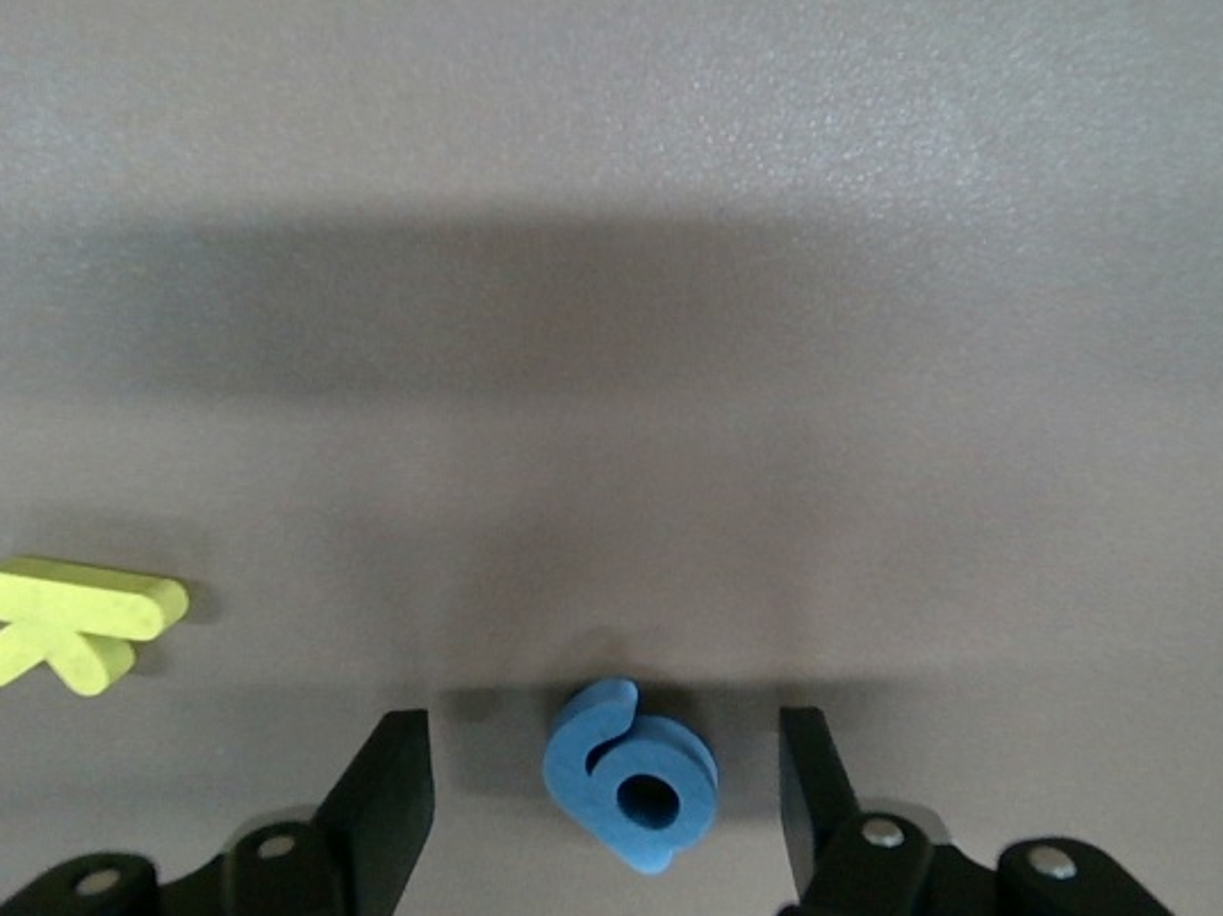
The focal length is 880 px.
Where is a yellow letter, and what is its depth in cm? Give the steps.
Pixel: (71, 620)
Opposite edges: (70, 688), (79, 565)
Apparent span = √((79 − 70)² + (688 − 565)²) = 123 px
Physical span ≈ 2.1 cm
Depth = focal length × physical span / apparent span = 880 × 2.1 / 123 = 15.0 cm
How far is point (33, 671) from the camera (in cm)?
15.8
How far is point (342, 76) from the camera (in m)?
0.133
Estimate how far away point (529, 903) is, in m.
0.167
